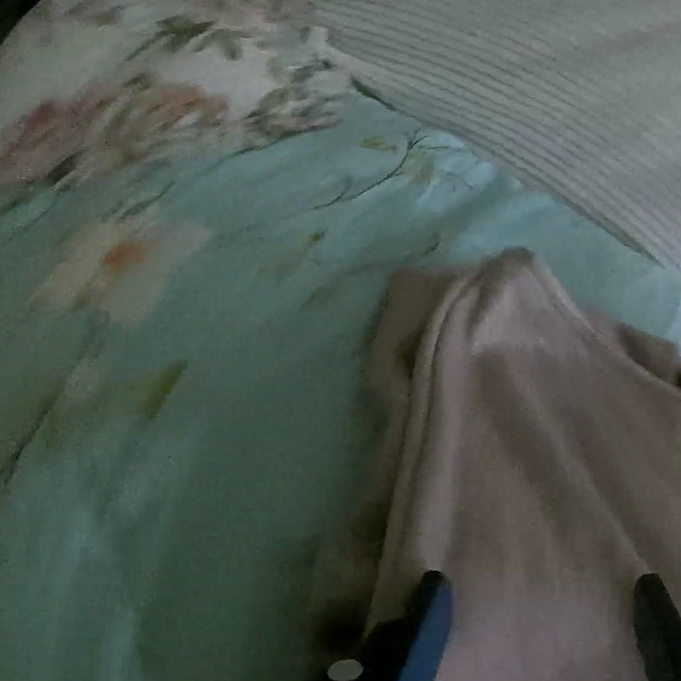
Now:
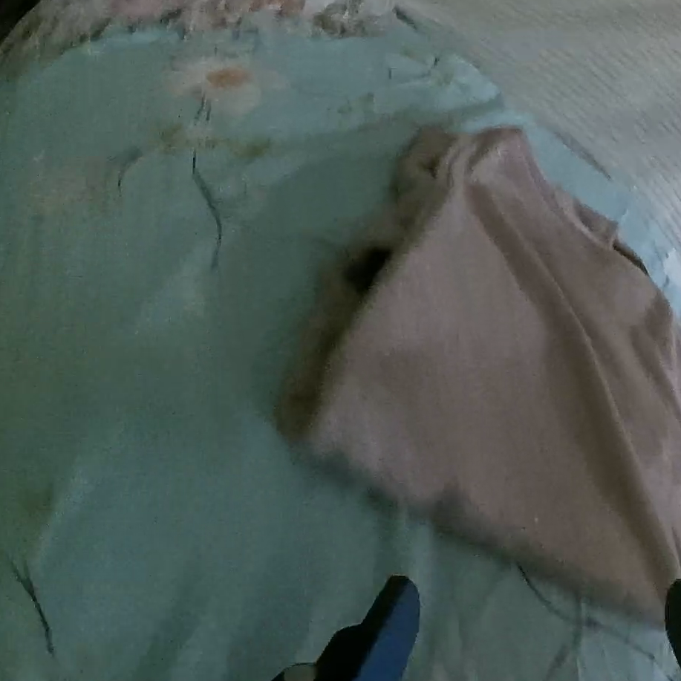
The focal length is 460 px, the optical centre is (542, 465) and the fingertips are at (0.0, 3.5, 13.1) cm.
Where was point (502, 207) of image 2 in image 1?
[522, 377]
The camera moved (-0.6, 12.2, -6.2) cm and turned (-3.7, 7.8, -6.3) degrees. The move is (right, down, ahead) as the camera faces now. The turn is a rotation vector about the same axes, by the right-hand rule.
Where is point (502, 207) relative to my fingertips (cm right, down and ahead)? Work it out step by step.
Match in image 1: (522, 377)
Lens distortion: too large to triangulate
Depth ≈ 27.9 cm
Right of the camera ≈ -2.7 cm
Down from the camera ≈ -17.7 cm
From the fingertips = (right, down, depth) − fingertips = (-2.7, -17.7, 27.9) − (0.0, 3.5, 13.1) = (-2.7, -21.2, 14.8) cm
Would the fingertips close on that exact spot? no
